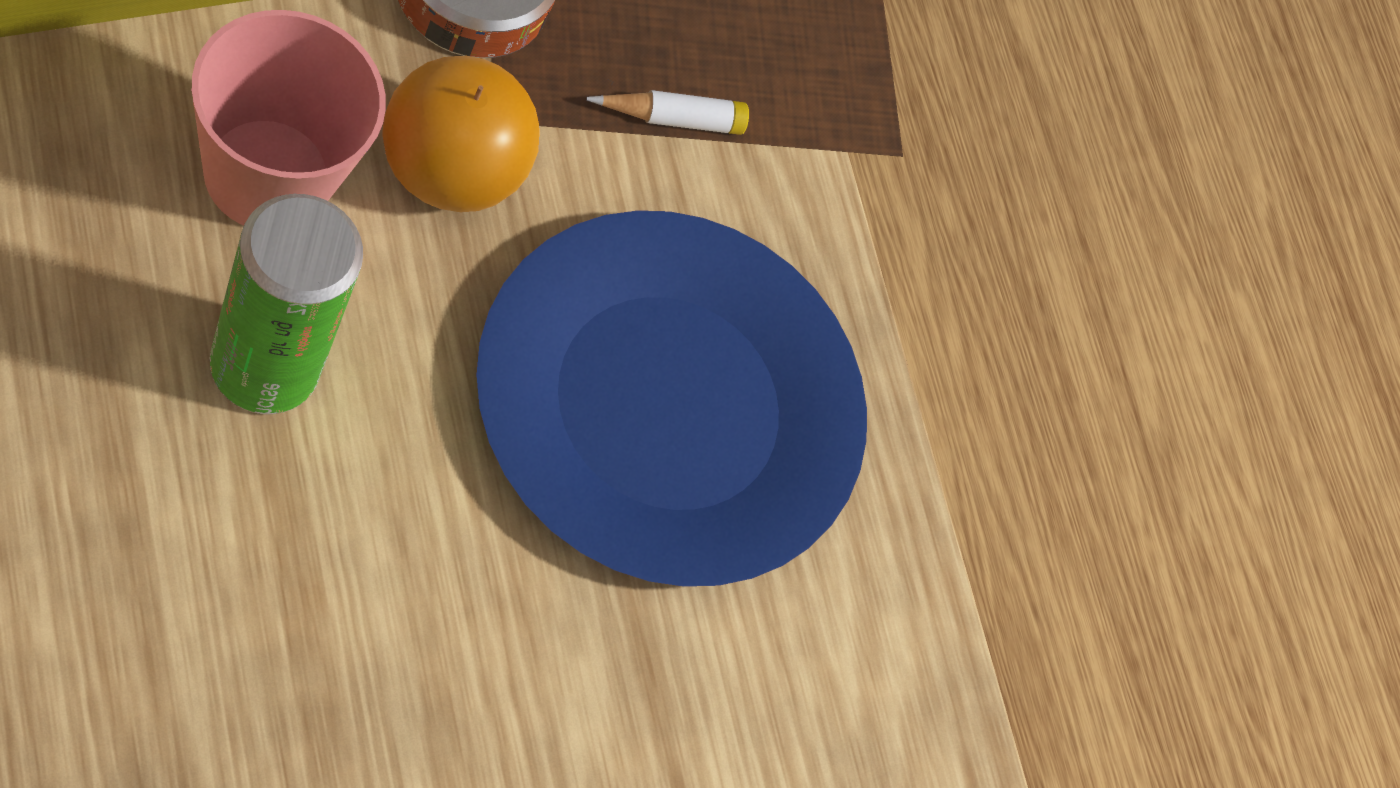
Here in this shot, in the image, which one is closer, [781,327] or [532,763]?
[532,763]

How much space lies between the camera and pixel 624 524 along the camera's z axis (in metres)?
1.090

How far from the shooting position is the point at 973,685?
44.30 inches

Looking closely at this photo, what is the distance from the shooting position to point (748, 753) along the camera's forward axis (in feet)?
3.525

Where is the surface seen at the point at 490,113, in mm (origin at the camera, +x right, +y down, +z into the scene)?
(-102, -137, 1087)

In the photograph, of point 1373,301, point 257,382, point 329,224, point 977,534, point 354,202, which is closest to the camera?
point 329,224

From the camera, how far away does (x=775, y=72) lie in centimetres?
123.6

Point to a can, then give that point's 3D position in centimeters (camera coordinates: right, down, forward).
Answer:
(284,302), at (-17.8, -3.9, 95.4)

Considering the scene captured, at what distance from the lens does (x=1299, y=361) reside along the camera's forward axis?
243.9cm

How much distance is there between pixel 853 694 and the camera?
1.103 metres

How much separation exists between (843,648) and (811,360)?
152mm

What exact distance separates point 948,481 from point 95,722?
136.3cm

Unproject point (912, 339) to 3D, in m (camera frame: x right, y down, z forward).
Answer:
(0.220, -0.056, 2.300)

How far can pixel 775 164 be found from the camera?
1212mm

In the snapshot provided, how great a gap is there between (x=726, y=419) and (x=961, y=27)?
1.434 m

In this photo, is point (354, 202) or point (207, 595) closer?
point (207, 595)

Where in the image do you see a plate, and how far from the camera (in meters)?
(672, 398), 1.133 meters

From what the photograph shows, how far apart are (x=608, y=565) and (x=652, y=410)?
0.308 ft

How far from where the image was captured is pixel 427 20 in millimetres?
1159
